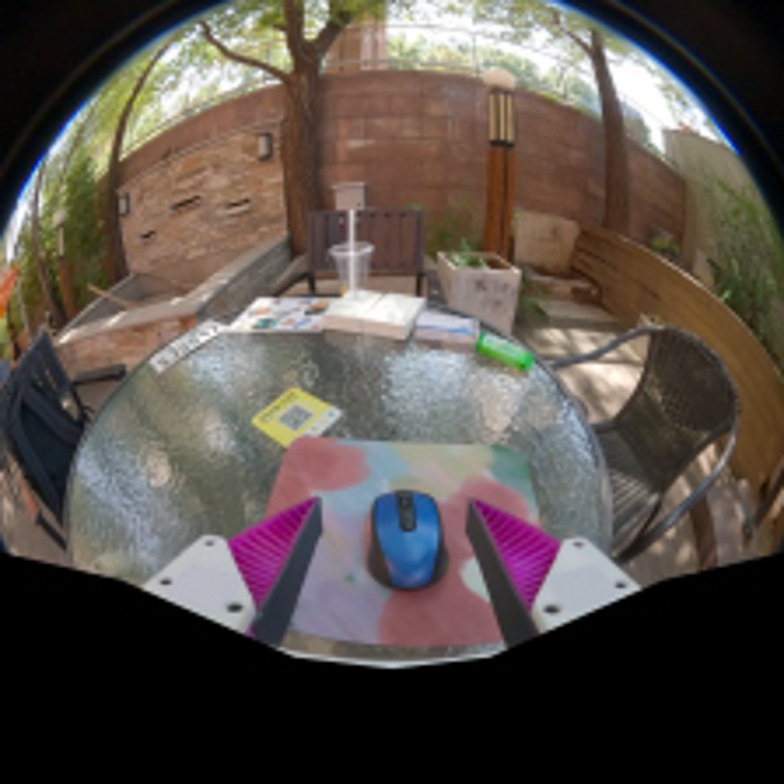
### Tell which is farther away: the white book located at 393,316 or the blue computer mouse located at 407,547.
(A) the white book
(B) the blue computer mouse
A

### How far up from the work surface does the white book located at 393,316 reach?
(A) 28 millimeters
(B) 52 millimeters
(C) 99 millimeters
A

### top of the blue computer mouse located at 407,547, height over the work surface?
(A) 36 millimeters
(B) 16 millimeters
A

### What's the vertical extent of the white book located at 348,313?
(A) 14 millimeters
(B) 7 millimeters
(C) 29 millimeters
C

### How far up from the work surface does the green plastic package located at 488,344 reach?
18 millimeters.

